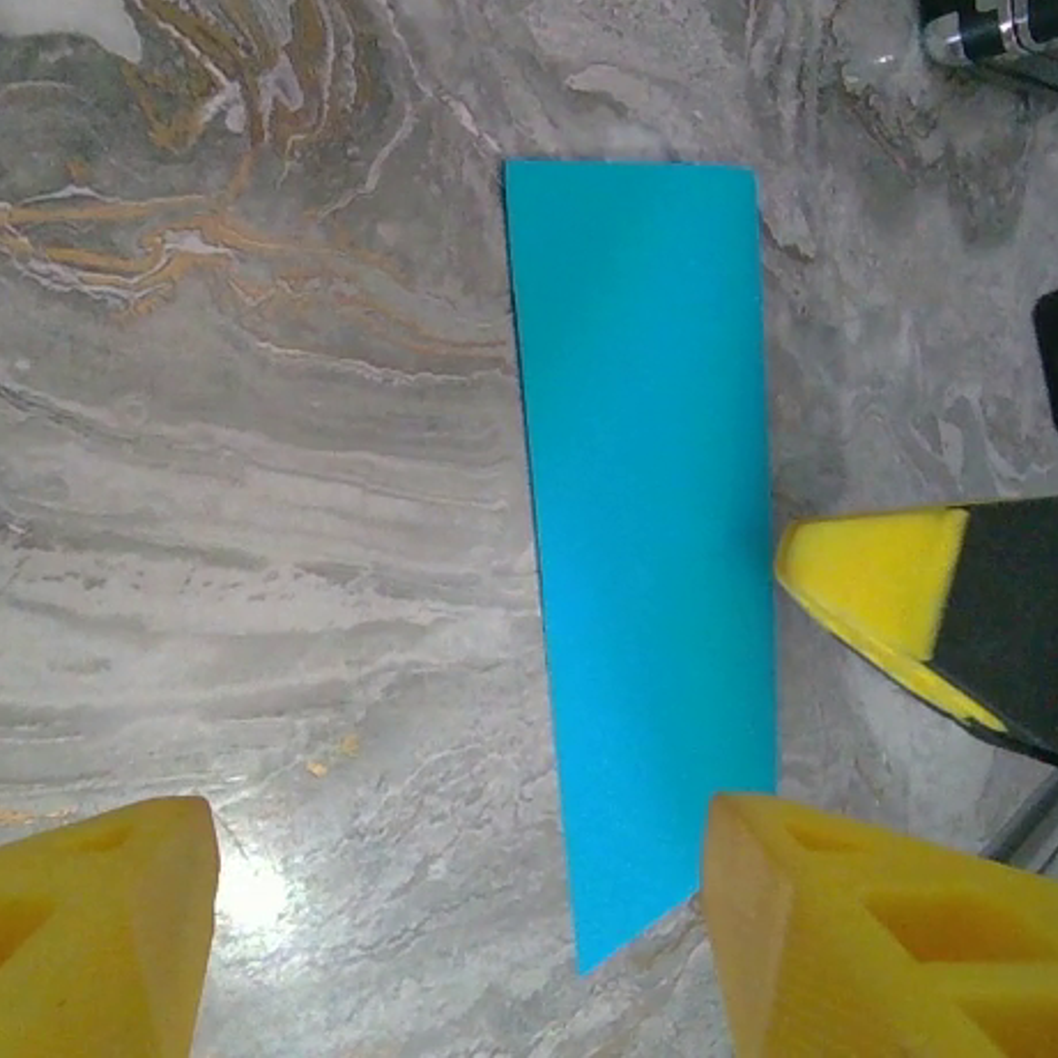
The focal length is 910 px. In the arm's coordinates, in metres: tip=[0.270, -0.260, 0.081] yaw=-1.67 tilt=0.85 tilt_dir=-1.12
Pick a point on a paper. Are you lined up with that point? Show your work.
Paper: pixel (640, 323)
Going straight down, the gripper lands at: (163, 722)
Gap right in the image ≈ 0.121 m
Gap up in the image ≈ 0.074 m
Image right, in the arm's axes = (cos(yaw), sin(yaw)) = (cos(-1.67), sin(-1.67)) = (-0.099, -0.995)
Image up, in the arm's axes = (-sin(yaw), cos(yaw)) = (0.995, -0.099)
Move = gap right × image right + gap up × image up = 0.121 × (-0.099, -0.995) + 0.074 × (0.995, -0.099) = (0.062, -0.128) m
Target = tip + move = (0.270, -0.260) + (0.062, -0.128) = (0.332, -0.388) m
Distance to move = √(0.062² + (-0.128)²) = 0.142 m
Lined up (within 0.02 m)? 0.142 ≥ 0.02, so no
